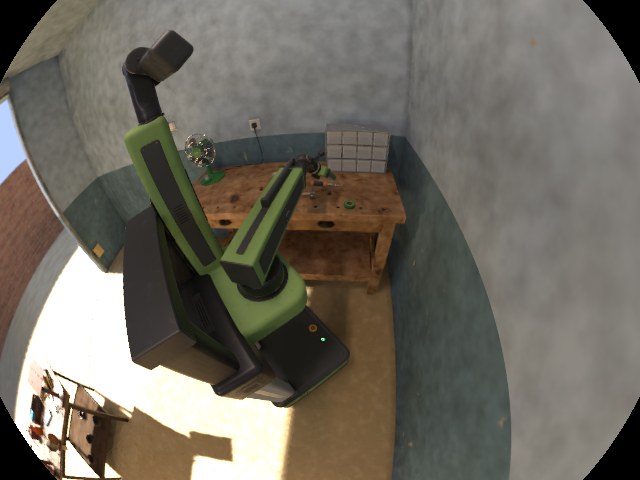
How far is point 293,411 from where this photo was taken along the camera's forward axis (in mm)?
1100

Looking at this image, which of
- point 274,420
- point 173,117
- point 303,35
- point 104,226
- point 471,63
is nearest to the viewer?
point 471,63

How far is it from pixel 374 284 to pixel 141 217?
1.526 m

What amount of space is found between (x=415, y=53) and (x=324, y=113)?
73.2 cm

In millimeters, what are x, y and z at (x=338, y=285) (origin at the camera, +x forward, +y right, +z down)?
(1798, 158, 388)

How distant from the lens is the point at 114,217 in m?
2.103

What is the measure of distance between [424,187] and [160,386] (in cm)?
237.9

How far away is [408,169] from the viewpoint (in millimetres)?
1289

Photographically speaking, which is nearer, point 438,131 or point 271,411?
point 438,131

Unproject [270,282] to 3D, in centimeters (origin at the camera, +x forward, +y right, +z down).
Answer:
(54.6, -13.0, 11.2)

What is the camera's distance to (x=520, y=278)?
1.113ft

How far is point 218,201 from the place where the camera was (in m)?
1.241

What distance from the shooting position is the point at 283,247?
1.802 meters

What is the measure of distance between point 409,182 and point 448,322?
919 mm

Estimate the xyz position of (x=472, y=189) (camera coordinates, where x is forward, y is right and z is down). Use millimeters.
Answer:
(567, 500, -166)

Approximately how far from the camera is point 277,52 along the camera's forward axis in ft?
3.182

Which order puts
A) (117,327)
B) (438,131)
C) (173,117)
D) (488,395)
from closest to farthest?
(488,395), (438,131), (173,117), (117,327)

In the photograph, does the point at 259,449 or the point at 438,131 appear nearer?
the point at 438,131

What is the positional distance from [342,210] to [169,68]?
0.966 metres

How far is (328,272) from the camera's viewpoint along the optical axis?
63.05 inches

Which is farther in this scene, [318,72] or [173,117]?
[173,117]

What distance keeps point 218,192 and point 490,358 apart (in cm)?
161.3

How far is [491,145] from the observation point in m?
0.432
